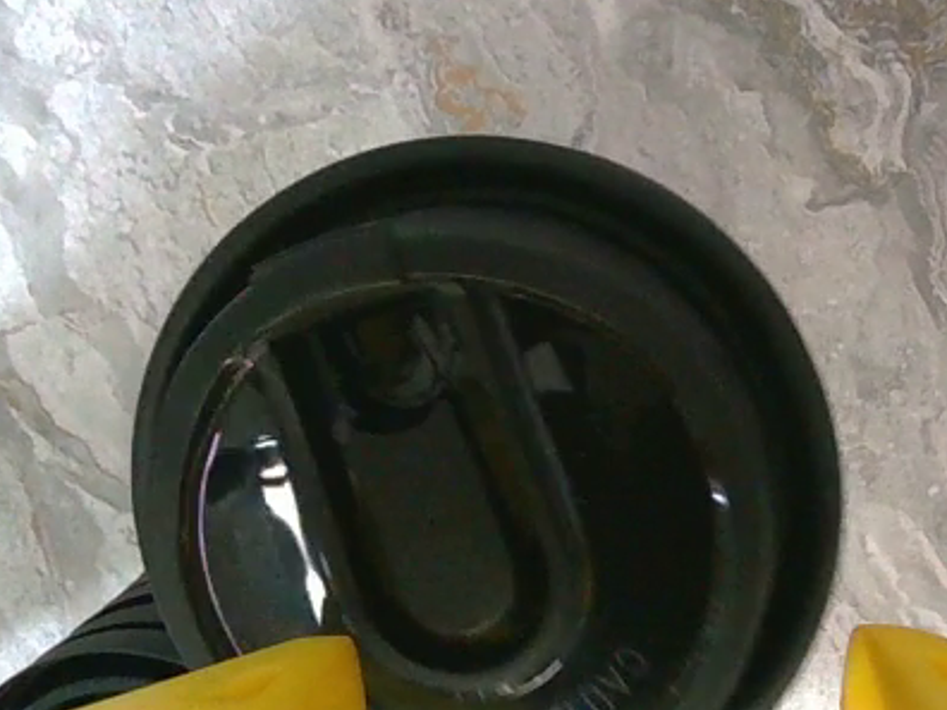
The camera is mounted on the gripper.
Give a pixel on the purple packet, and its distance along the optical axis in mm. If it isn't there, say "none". none
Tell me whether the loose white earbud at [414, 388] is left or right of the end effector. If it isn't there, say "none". none
